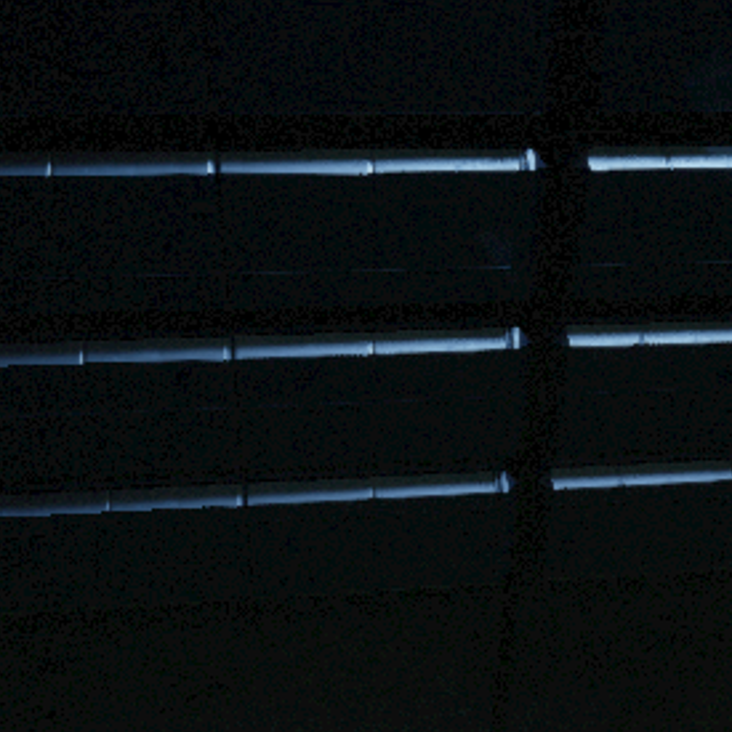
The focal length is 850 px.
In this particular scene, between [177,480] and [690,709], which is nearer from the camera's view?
[177,480]

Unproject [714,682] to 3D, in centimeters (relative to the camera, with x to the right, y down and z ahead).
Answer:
(261, 237, 611)

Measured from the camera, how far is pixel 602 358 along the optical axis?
15.4 feet

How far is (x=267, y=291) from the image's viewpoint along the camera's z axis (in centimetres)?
440

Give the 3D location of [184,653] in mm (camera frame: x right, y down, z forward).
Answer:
(-1194, 1923, 5584)

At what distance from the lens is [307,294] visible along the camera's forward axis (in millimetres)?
4417

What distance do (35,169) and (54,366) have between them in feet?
3.25

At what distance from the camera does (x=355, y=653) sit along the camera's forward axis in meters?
5.71

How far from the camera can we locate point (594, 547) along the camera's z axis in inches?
206

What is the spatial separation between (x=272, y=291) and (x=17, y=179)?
1.28 meters

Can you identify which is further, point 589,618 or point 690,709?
point 690,709

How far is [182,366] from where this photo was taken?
4.53 meters

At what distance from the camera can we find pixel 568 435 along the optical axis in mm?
4887

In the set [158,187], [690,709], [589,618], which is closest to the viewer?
[158,187]

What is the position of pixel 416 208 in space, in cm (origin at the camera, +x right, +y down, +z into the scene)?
(26, -77, 428)

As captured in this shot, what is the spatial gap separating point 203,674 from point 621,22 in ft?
15.2

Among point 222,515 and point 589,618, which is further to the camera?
point 589,618

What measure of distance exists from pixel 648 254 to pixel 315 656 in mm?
3370

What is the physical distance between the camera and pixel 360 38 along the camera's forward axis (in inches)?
156

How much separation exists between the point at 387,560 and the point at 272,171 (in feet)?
7.88

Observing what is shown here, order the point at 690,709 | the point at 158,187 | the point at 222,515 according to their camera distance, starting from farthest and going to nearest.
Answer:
the point at 690,709, the point at 222,515, the point at 158,187

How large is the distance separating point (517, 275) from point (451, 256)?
37cm

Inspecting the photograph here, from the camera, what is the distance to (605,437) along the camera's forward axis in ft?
16.1
